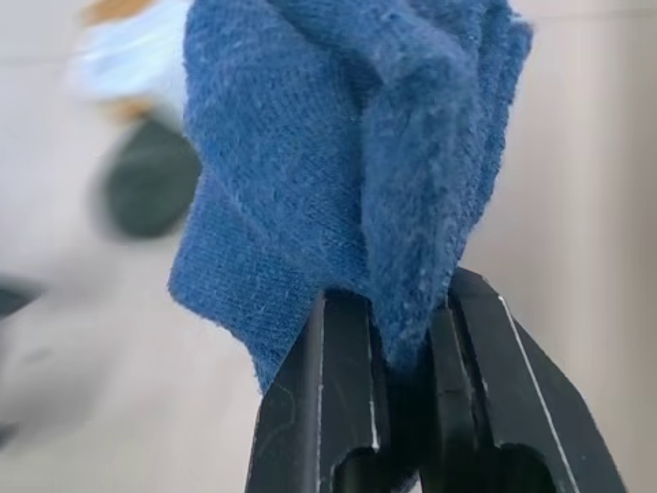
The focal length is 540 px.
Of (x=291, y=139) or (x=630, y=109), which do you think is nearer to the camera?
(x=291, y=139)

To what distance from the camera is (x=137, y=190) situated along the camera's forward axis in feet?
0.99

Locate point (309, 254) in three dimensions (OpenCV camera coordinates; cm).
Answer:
(-0.3, 0.1, 8.1)

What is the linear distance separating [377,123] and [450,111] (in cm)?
1.1

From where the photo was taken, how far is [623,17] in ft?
0.87

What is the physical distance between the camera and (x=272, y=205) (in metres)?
0.08

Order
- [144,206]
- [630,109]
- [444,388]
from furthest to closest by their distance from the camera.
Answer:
[144,206] → [630,109] → [444,388]

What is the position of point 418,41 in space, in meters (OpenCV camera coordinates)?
(0.012, -0.026, 0.068)

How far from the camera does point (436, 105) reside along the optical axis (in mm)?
64

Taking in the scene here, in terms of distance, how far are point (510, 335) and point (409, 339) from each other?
1.3 centimetres

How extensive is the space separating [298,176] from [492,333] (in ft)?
0.12

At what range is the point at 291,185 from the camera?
8.1 cm

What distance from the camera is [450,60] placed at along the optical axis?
0.06 meters

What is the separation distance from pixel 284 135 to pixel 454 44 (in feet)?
0.09

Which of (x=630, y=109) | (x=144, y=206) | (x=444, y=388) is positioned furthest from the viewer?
(x=144, y=206)

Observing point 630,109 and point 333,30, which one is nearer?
point 333,30

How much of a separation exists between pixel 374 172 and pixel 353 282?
0.052 feet

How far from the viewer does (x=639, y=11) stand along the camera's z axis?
10.36 inches

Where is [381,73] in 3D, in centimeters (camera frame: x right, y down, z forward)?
(0.7, -2.4, 7.2)

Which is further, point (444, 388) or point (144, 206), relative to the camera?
point (144, 206)

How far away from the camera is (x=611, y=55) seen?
25.7cm

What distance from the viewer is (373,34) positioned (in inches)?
2.97

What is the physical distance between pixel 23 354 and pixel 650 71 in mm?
341
